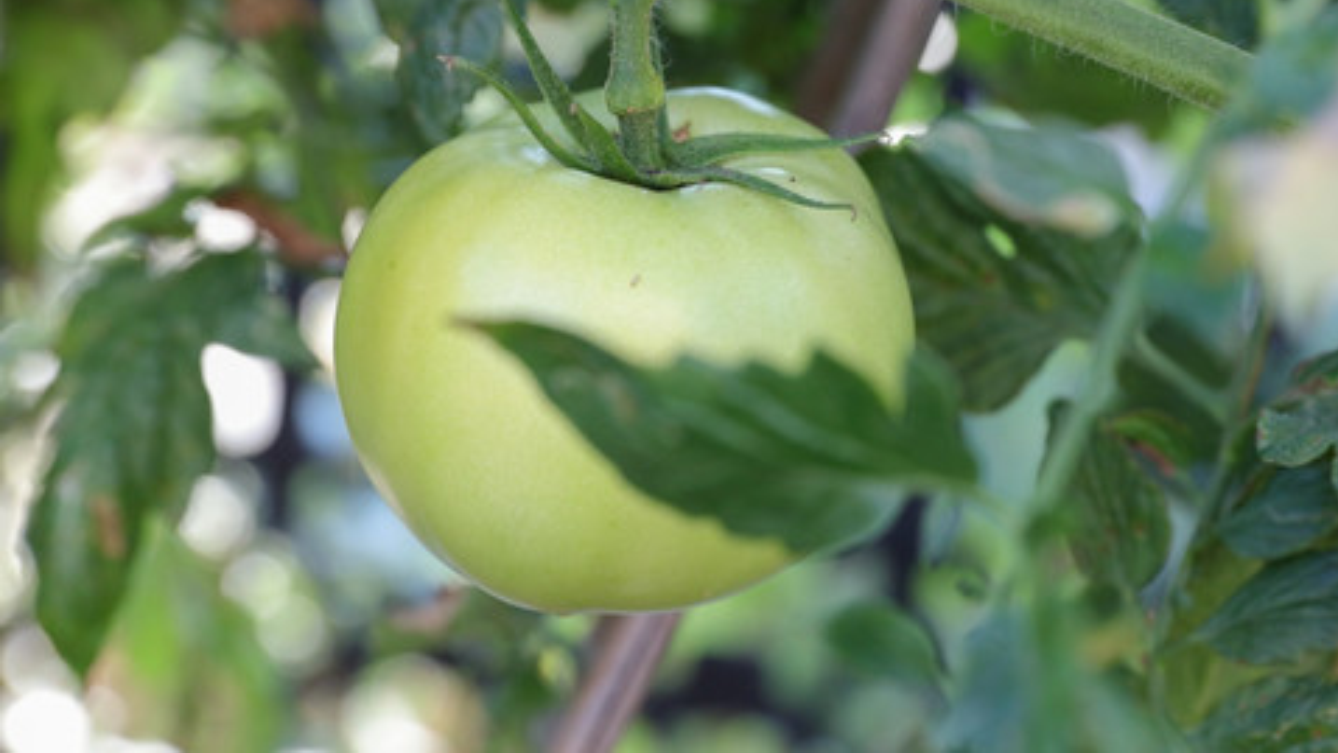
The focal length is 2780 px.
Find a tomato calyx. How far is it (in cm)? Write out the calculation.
Position in the image: (636, 130)
Endpoints: (446, 57), (849, 208)
Apparent size = √((849 − 446)² + (208 − 57)²) = 430 px
True size ≈ 6.2 cm
Depth = focal length × true size ÷ apparent size = 2780 × 6.2 ÷ 430 = 40.1 cm
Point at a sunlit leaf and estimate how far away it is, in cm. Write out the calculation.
Position in the image: (757, 435)
Endpoints: (488, 328), (975, 474)
Apparent size = √((975 − 488)² + (474 − 328)²) = 508 px
True size ≈ 5.5 cm
Depth = focal length × true size ÷ apparent size = 2780 × 5.5 ÷ 508 = 30.1 cm
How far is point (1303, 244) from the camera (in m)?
0.266
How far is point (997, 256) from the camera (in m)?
0.505
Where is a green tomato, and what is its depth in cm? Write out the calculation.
Position in the image: (611, 298)
Endpoints: (365, 466), (874, 197)
Apparent size = √((874 − 365)² + (466 − 197)²) = 576 px
True size ≈ 7.9 cm
Depth = focal length × true size ÷ apparent size = 2780 × 7.9 ÷ 576 = 38.1 cm
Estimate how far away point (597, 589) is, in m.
0.388
